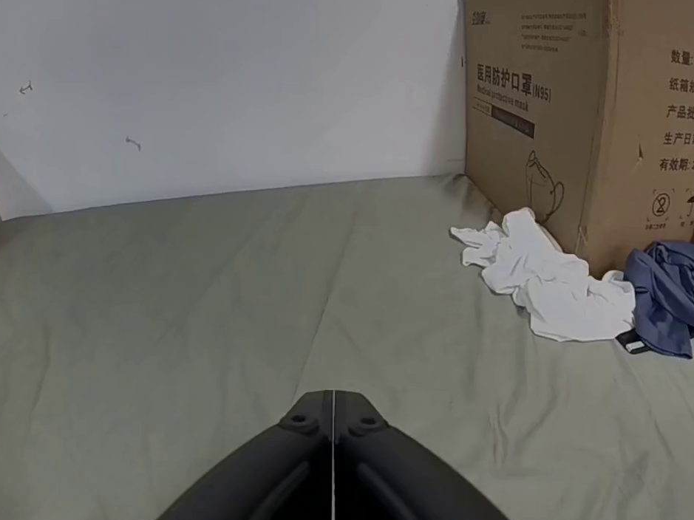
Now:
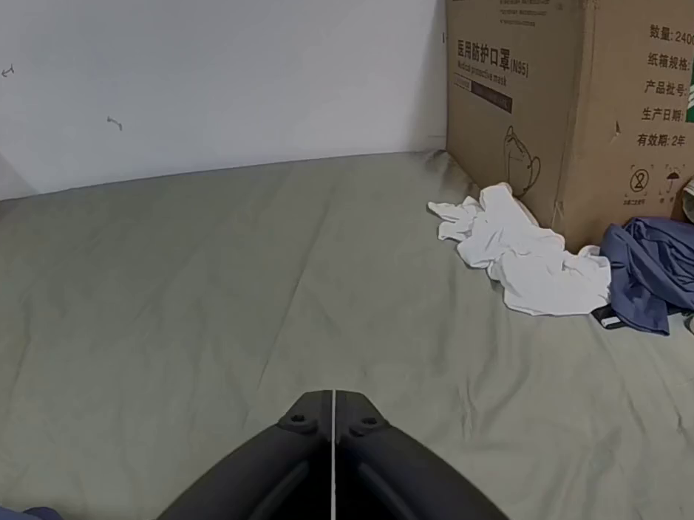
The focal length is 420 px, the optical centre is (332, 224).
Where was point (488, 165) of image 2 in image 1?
[510, 189]
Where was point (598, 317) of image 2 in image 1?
[623, 342]
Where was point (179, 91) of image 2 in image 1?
[199, 113]
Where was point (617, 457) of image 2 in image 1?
[645, 480]
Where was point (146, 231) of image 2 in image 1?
[167, 254]
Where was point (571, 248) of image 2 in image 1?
[595, 274]
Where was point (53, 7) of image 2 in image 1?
[73, 26]
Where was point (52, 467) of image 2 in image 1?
[74, 494]
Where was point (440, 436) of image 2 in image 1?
[472, 464]
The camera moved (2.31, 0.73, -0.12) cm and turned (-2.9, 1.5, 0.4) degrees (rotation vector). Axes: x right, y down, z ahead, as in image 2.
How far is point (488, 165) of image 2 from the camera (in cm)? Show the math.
Match in image 1: (510, 189)
Lens distortion: too large to triangulate
Depth ≈ 85.3 cm
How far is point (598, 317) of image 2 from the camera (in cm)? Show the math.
Match in image 1: (623, 342)
Lens distortion: too large to triangulate
Depth ≈ 48.5 cm
